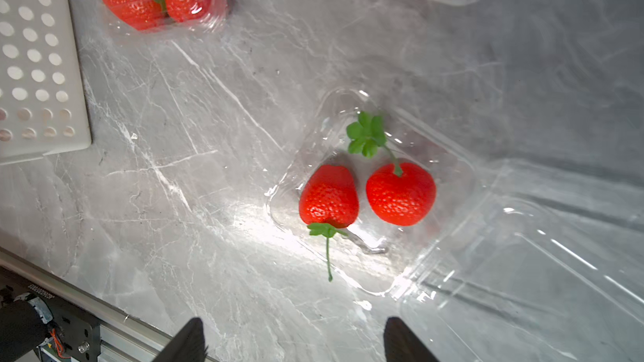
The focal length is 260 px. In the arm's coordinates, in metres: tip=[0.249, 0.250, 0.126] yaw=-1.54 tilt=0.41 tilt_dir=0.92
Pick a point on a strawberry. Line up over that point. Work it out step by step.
Strawberry: at (329, 203)
Where the gripper would land: (338, 235)
Error right in the picture ≈ -0.005 m
Error up in the picture ≈ 0.023 m
Picture right, in the arm's axes = (cos(yaw), sin(yaw)) = (cos(-1.54), sin(-1.54)) = (0.031, -1.000)
Picture up, in the arm's axes = (-sin(yaw), cos(yaw)) = (1.000, 0.031)
Move = error right · picture right + error up · picture up = -0.005 · (0.031, -1.000) + 0.023 · (1.000, 0.031) = (0.023, 0.006) m
Goal = tip + move = (0.249, 0.250) + (0.023, 0.006) = (0.272, 0.256) m
Distance to move = √(0.023² + 0.006²) = 0.024 m
Lined up to begin with (within 0.02 m)? 0.024 ≥ 0.02, so no
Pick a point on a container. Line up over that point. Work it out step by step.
Container: at (160, 16)
Where the gripper would land: (338, 235)
Error right in the picture ≈ -0.124 m
Error up in the picture ≈ 0.134 m
Picture right, in the arm's axes = (cos(yaw), sin(yaw)) = (cos(-1.54), sin(-1.54)) = (0.031, -1.000)
Picture up, in the arm's axes = (-sin(yaw), cos(yaw)) = (1.000, 0.031)
Move = error right · picture right + error up · picture up = -0.124 · (0.031, -1.000) + 0.134 · (1.000, 0.031) = (0.130, 0.128) m
Goal = tip + move = (0.249, 0.250) + (0.130, 0.128) = (0.379, 0.378) m
Distance to move = √(0.130² + 0.128²) = 0.182 m
Lined up to begin with (within 0.02 m)? 0.182 ≥ 0.02, so no
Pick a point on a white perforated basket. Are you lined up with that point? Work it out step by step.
White perforated basket: at (2, 47)
Where the gripper would land: (338, 235)
Error right in the picture ≈ -0.249 m
Error up in the picture ≈ 0.120 m
Picture right, in the arm's axes = (cos(yaw), sin(yaw)) = (cos(-1.54), sin(-1.54)) = (0.031, -1.000)
Picture up, in the arm's axes = (-sin(yaw), cos(yaw)) = (1.000, 0.031)
Move = error right · picture right + error up · picture up = -0.249 · (0.031, -1.000) + 0.120 · (1.000, 0.031) = (0.112, 0.253) m
Goal = tip + move = (0.249, 0.250) + (0.112, 0.253) = (0.361, 0.503) m
Distance to move = √(0.112² + 0.253²) = 0.277 m
Lined up (within 0.02 m)? 0.277 ≥ 0.02, so no
